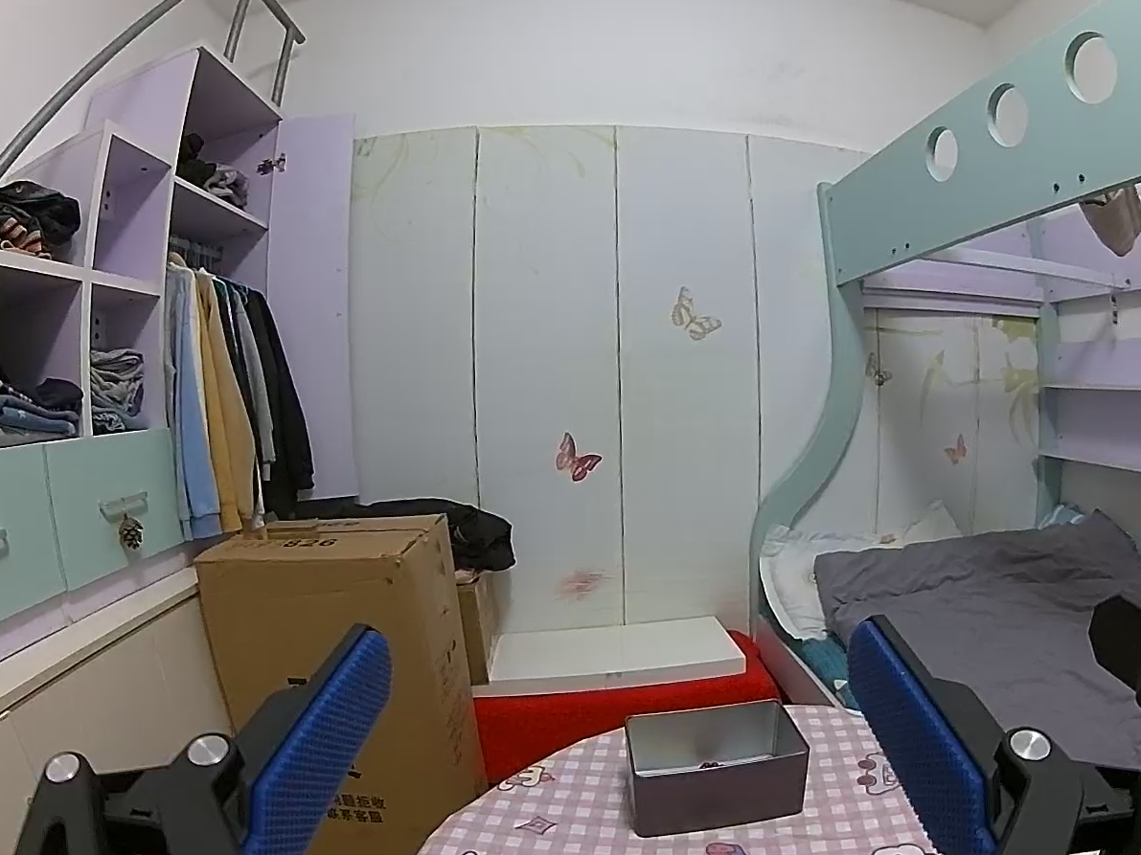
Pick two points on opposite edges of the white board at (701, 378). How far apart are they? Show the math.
True size ≈ 38.2 cm
Opposite edges: (621, 380), (756, 378)
Apparent size = sqrt((756 - 621)^2 + (380 - 378)^2) = 135 px
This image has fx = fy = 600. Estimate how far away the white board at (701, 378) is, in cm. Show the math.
Distance from the camera = focal length * true size / apparent size = 600 * 38.2 / 135 = 169.8 cm
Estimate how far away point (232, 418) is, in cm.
107.2
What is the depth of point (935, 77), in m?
1.626
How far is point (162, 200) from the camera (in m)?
0.886
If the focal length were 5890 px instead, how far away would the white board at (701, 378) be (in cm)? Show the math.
Distance from the camera = focal length * true size / apparent size = 5890 * 38.2 / 135 = 1666.7 cm
